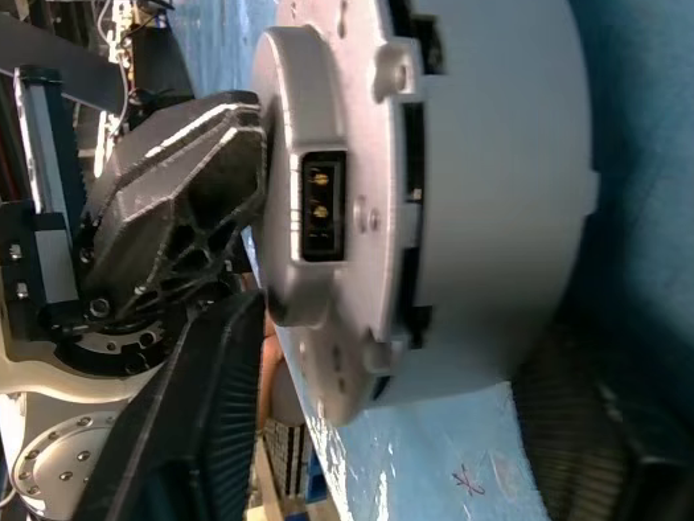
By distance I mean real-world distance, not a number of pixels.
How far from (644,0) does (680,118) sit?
0.056 feet

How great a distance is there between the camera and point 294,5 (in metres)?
0.10

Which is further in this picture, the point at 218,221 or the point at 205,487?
the point at 218,221

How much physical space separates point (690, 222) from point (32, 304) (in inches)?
5.20

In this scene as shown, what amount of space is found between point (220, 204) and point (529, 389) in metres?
0.06

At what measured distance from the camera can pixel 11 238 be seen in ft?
0.40

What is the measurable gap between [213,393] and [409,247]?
32 millimetres

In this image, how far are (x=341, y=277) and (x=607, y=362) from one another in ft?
0.13

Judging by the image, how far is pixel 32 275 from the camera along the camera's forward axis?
12.1 cm

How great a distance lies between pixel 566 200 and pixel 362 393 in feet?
0.13

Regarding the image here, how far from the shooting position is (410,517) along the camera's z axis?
0.16m

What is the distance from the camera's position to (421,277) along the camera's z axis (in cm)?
6.7

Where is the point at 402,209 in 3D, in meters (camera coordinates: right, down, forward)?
(0.007, -0.006, 0.064)

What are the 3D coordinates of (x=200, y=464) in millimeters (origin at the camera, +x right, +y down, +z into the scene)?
(-17, 24, 59)

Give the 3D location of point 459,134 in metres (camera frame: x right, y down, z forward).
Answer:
(0.013, -0.015, 0.063)

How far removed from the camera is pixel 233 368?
0.07 meters

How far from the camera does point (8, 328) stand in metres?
0.12

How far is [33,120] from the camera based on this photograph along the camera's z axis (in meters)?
0.14

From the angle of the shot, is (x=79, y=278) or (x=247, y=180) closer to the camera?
(x=247, y=180)

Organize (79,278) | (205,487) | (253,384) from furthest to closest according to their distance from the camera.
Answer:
(79,278) > (253,384) > (205,487)

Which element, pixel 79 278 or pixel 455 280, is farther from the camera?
pixel 79 278

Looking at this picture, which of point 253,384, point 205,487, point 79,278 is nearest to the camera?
point 205,487

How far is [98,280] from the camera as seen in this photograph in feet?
0.39
